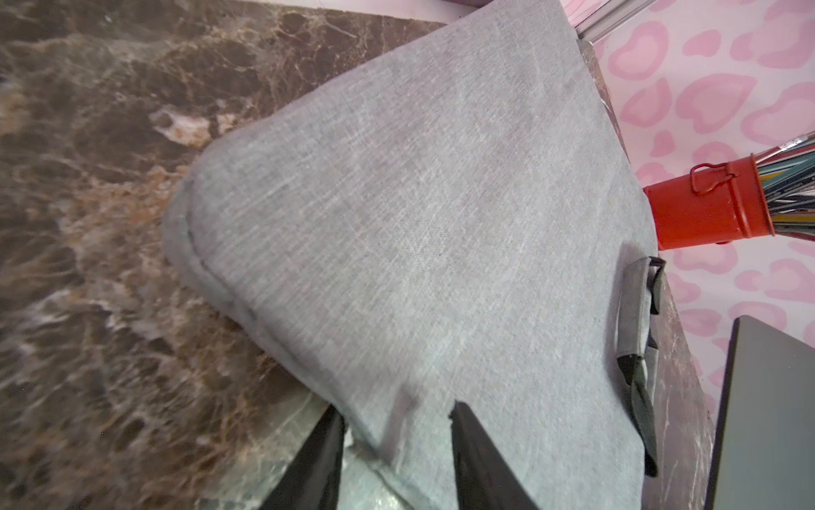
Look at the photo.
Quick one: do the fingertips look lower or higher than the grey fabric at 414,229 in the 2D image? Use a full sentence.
In the 2D image, the fingertips appear lower than the grey fabric at 414,229.
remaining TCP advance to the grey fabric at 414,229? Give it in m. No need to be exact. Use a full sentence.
Looking down the gripper's axis, the fingertips are behind the grey fabric at 414,229 by 0.04m.
